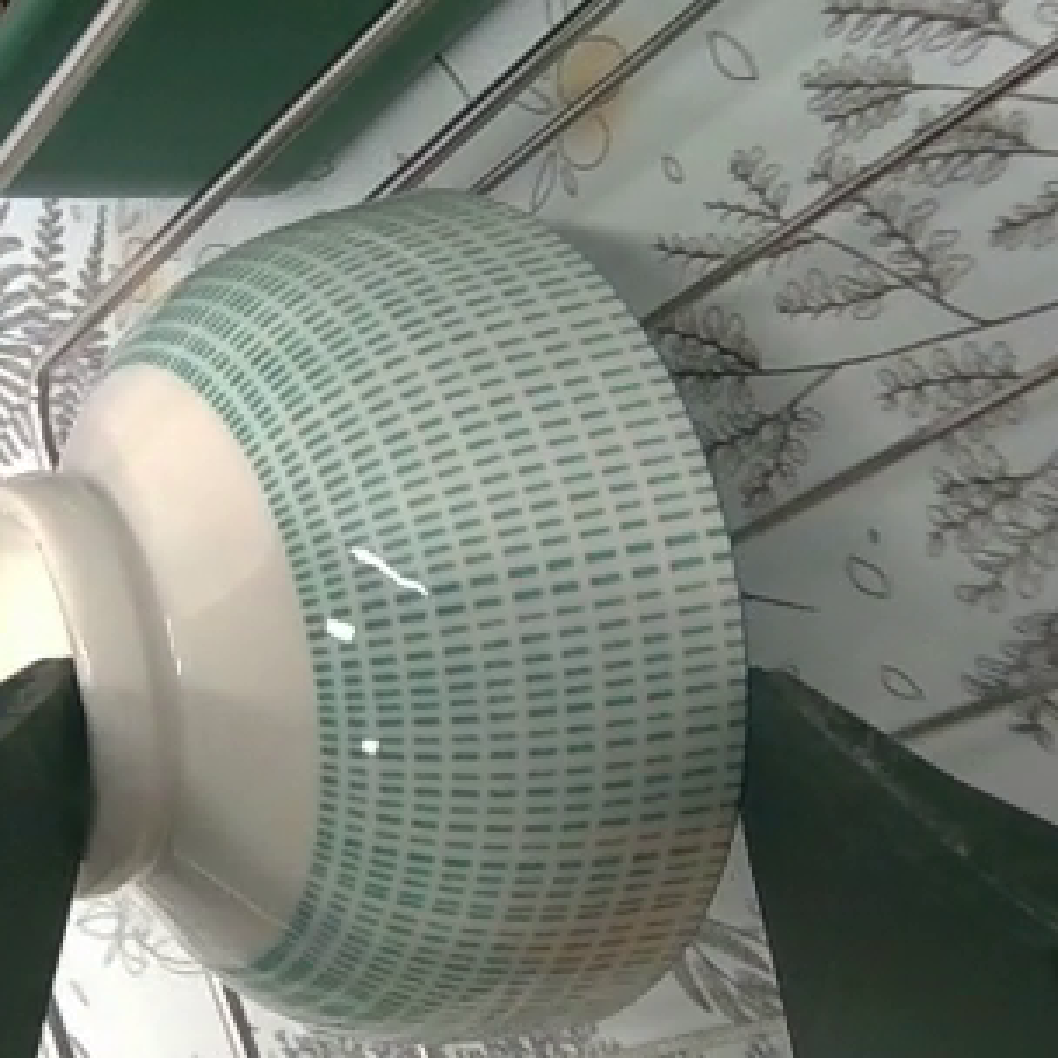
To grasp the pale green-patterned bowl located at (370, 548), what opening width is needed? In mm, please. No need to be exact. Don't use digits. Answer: Seventy-one millimetres.
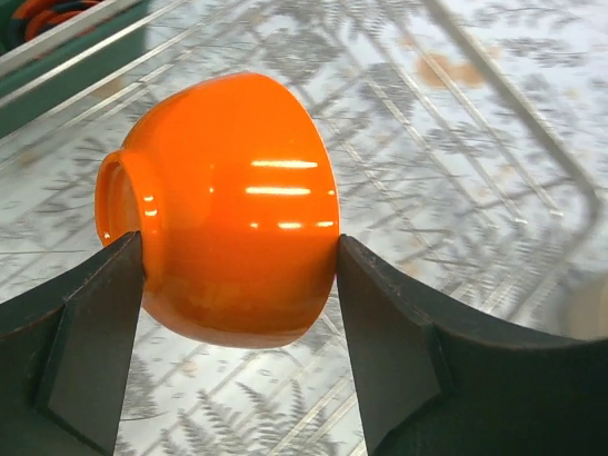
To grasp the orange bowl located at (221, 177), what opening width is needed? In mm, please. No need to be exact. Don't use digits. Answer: Seventy-one millimetres.
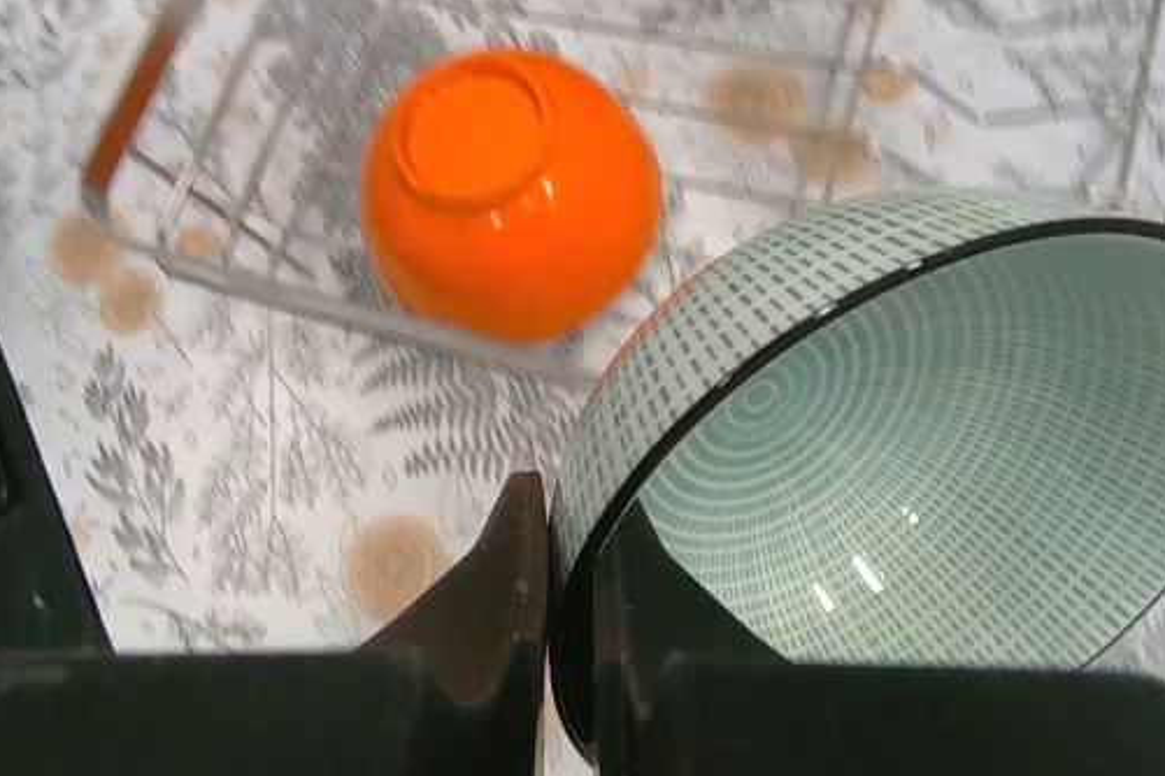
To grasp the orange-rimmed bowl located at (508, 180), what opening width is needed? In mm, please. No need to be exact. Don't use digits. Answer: One hundred four millimetres.
